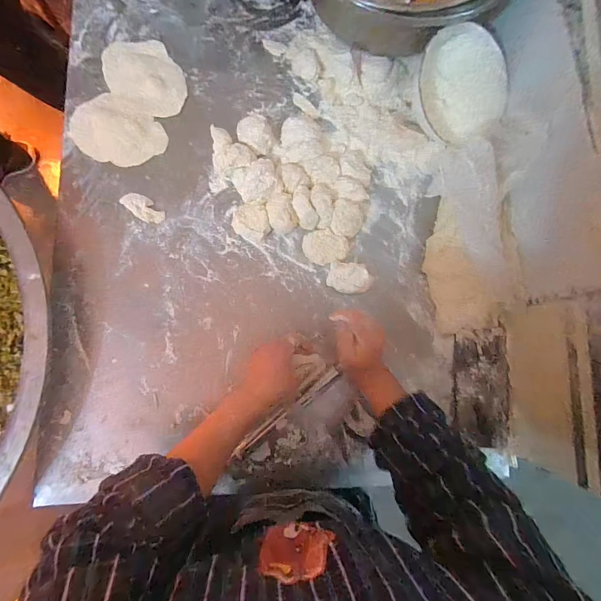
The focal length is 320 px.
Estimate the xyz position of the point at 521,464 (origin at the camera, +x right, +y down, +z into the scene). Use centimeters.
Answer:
(35.0, 25.9, 51.4)

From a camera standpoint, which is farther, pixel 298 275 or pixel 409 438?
pixel 298 275

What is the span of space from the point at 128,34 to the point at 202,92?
0.16 meters

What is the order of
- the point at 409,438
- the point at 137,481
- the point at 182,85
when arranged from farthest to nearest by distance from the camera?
the point at 182,85, the point at 409,438, the point at 137,481

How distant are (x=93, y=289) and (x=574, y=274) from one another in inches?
26.57

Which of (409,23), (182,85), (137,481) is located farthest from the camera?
(182,85)

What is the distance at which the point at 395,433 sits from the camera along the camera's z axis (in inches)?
15.53

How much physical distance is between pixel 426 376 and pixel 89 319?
0.53m

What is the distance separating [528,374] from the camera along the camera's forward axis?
1.799ft

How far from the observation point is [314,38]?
1.856ft

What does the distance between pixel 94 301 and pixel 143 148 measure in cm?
25.1

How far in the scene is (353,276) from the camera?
1.675 feet

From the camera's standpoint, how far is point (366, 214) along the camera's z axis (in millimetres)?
549

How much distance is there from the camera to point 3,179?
1.08 meters

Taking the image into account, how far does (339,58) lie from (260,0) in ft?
0.62

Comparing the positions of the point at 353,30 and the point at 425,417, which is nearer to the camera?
the point at 425,417

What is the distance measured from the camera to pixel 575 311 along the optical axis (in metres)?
0.42

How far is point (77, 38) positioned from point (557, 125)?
29.86 inches

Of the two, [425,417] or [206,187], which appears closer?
[425,417]

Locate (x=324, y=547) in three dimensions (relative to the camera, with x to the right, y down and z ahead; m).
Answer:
(0.021, 0.214, 0.282)

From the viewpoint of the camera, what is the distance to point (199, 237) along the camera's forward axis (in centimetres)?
51.4

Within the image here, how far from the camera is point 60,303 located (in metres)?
0.48

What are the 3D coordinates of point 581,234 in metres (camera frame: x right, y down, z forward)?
(0.367, -0.086, 0.423)
